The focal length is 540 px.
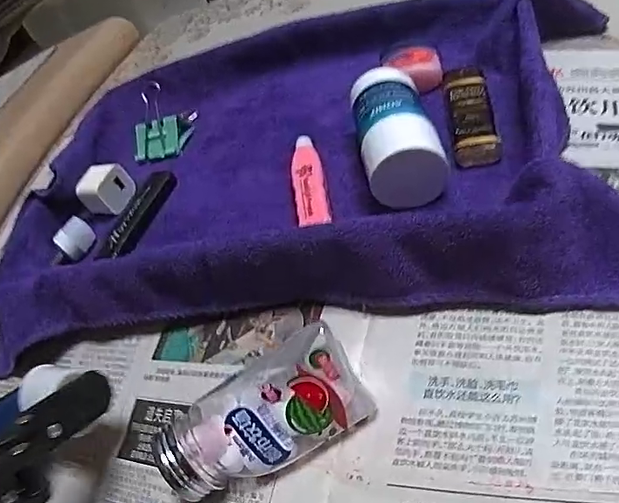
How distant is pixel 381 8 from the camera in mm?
326

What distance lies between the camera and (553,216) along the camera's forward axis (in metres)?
0.171

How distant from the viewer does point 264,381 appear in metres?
0.174

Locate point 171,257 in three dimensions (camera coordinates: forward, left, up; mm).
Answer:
(230, 60, -1)

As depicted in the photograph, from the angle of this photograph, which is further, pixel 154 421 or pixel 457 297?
pixel 154 421

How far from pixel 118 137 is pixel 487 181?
29.0 centimetres

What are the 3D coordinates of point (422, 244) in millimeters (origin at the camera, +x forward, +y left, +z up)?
(189, -40, 3)

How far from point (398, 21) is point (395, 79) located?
0.321ft

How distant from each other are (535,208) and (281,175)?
0.152 metres

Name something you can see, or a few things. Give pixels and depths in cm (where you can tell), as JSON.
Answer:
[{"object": "brown bar", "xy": [472, 120], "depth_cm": 24.9}, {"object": "uncapped clear candy bottle", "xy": [268, 425]}]

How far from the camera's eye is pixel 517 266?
17.9 cm

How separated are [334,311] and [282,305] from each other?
0.026 metres

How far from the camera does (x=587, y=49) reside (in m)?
0.286

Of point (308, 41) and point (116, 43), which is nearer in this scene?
point (308, 41)

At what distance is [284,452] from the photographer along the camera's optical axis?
0.562 ft

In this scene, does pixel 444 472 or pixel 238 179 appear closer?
pixel 444 472

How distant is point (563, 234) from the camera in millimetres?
174

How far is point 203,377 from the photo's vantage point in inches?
8.99
